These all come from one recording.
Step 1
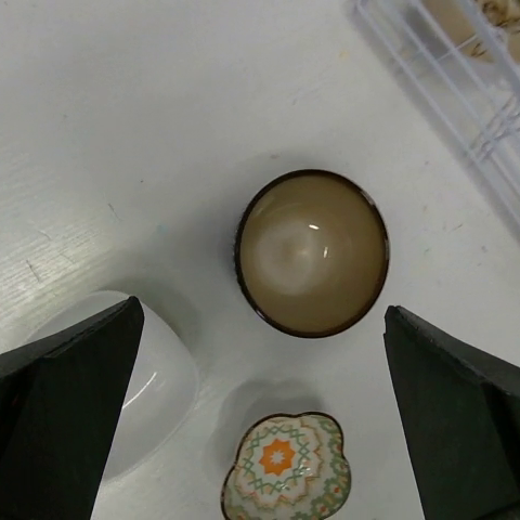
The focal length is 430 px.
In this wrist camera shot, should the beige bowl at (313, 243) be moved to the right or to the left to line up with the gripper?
Left.
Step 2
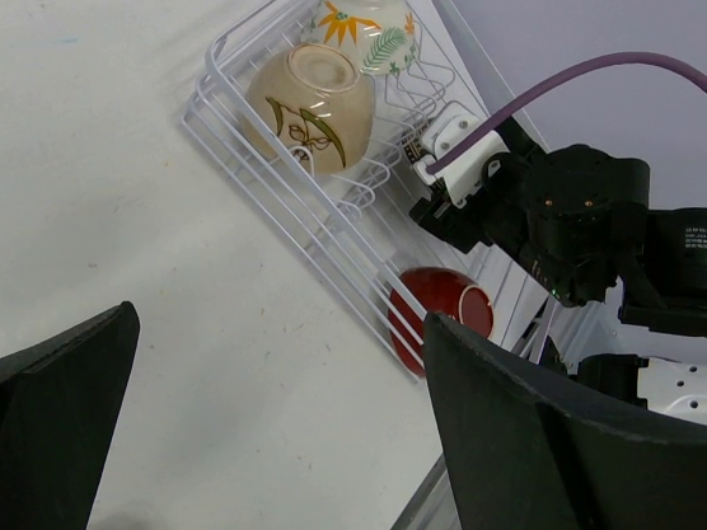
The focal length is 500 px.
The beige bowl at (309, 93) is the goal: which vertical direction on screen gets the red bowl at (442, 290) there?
Up.
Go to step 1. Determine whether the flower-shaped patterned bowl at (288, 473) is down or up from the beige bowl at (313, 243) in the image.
Down.
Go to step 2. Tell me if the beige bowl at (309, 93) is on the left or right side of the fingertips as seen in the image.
Right.
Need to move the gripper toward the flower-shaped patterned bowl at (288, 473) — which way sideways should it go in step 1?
Right.
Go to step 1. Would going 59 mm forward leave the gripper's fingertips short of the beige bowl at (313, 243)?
Yep.
